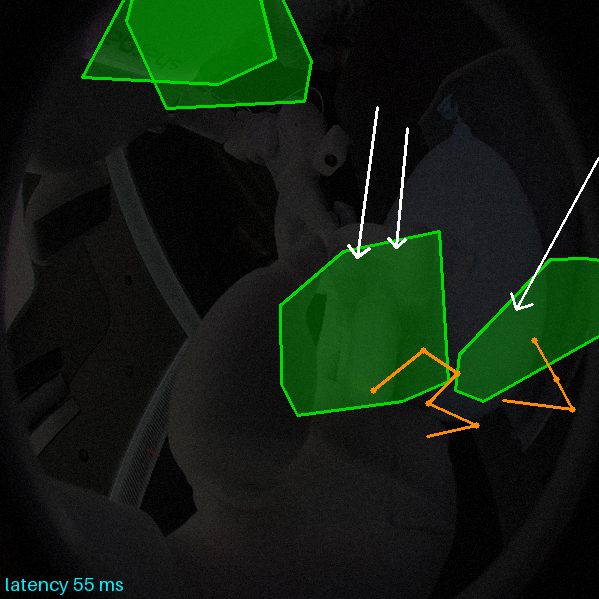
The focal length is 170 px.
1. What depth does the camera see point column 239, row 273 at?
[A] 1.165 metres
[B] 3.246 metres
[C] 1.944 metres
A
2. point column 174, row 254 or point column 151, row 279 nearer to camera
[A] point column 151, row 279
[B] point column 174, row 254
A
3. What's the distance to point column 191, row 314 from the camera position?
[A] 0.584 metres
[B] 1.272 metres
B
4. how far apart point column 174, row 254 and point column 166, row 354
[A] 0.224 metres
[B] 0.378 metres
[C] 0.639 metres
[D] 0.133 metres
C
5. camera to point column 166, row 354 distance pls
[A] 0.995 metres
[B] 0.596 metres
A
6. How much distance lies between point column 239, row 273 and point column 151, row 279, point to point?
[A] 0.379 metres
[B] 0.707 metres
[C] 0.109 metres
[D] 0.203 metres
B
